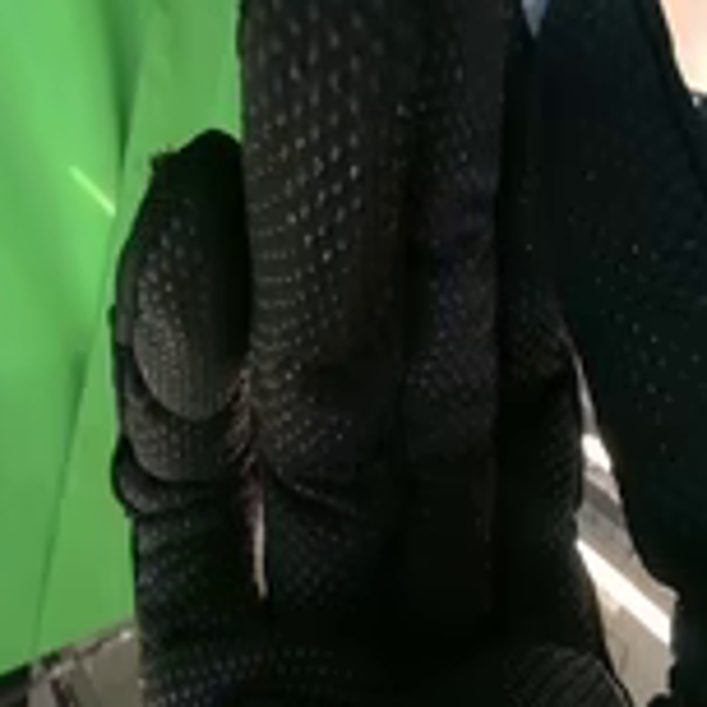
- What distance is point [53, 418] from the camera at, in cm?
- 116.3 centimeters
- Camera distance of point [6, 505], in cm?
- 113.6 centimeters
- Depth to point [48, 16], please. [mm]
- 993 millimeters
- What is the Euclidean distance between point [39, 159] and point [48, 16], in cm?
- 16.0 centimeters
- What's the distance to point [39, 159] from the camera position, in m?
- 1.041 meters
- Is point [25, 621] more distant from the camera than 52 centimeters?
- yes
